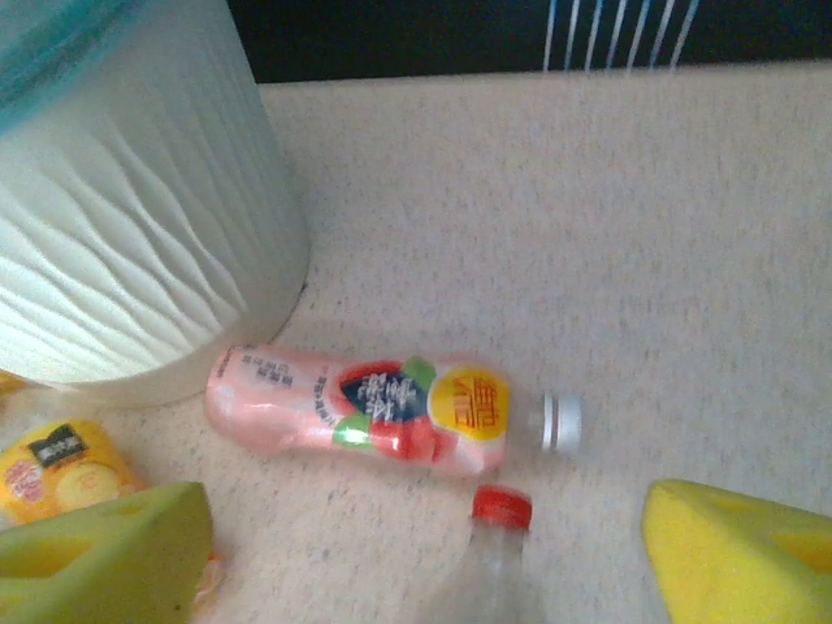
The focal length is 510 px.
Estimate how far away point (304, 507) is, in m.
0.304
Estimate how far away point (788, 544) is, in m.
0.070
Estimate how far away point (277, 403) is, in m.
0.273
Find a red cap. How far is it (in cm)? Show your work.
Location: (503, 507)
Opposite edges: (473, 501), (530, 512)
Size in pixels = √((530 − 473)² + (512 − 501)²) = 58 px
Actual size ≈ 2.9 cm
Depth = focal length × actual size ÷ size in pixels = 510 × 2.9 ÷ 58 = 25.5 cm
